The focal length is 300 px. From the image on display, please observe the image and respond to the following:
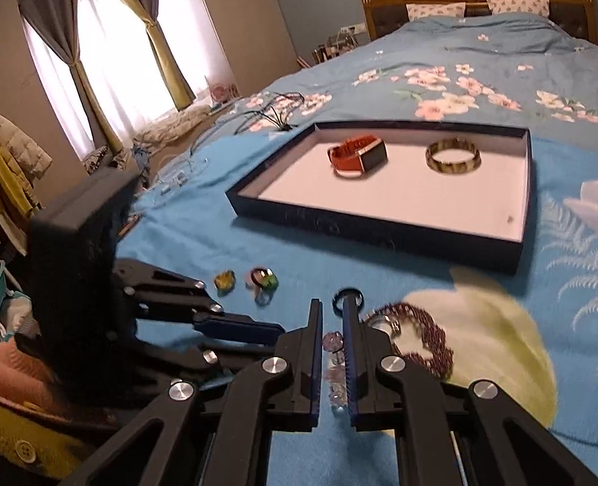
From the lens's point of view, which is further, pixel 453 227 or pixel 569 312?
pixel 453 227

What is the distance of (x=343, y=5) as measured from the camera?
6.537 feet

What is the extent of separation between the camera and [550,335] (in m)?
0.126

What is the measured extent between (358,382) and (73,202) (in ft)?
0.442

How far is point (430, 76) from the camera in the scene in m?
0.667

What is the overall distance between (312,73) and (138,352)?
1.442 meters

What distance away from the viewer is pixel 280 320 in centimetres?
21.7

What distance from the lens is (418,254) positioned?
0.699 feet

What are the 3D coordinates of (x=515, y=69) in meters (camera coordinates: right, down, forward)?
(0.733, -0.606, 0.708)

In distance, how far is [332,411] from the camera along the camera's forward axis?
153mm

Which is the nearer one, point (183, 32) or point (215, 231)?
point (215, 231)

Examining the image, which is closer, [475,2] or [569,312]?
[569,312]

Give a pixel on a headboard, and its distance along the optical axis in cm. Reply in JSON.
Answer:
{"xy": [475, 0], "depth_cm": 125.2}

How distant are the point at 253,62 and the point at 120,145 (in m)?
1.382

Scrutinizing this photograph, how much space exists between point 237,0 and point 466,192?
2857 mm

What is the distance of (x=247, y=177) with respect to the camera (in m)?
0.354

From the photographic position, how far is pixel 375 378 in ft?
0.260

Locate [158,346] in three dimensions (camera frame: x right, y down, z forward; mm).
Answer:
(-80, 58, 148)
